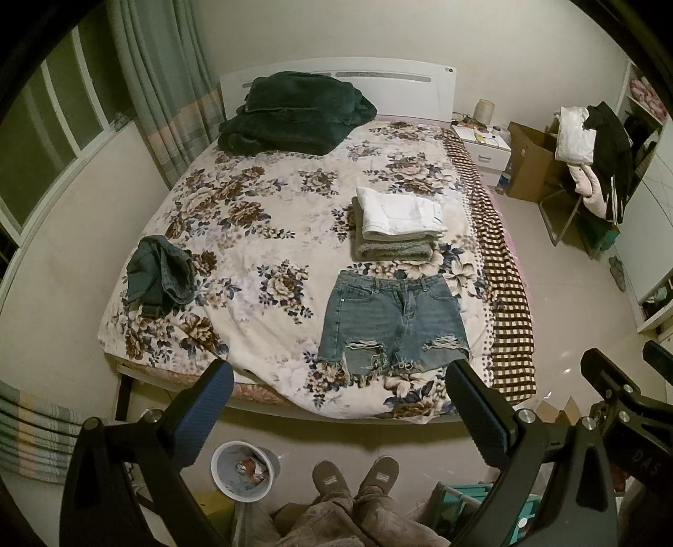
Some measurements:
1. Is the dark blanket at 295,112 or is the denim shorts at 393,322 the farther one from the camera?
The dark blanket
2. Is the spot at 534,202 or is the spot at 438,257 the farther one from the camera?
The spot at 534,202
3. Is the spot at 359,416 or is the floral bed cover at 269,236 the farther one from the camera?
The floral bed cover at 269,236
4. Is the spot at 335,380 or is the spot at 261,190 the farther one from the camera?
The spot at 261,190
